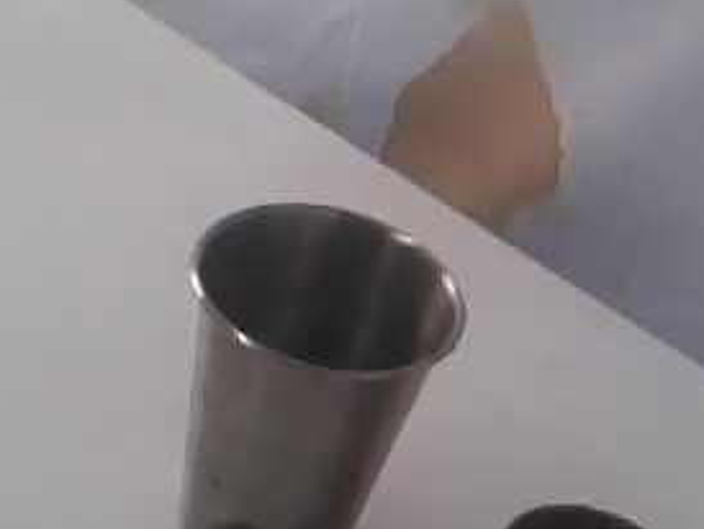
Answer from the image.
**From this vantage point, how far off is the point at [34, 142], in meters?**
~0.640 m

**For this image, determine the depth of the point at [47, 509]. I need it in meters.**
~0.446 m

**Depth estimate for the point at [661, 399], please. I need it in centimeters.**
~60.0 cm

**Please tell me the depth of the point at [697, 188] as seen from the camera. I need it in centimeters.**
~63.5 cm

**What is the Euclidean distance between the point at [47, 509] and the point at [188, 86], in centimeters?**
~34.7 cm

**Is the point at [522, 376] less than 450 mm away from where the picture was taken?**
no

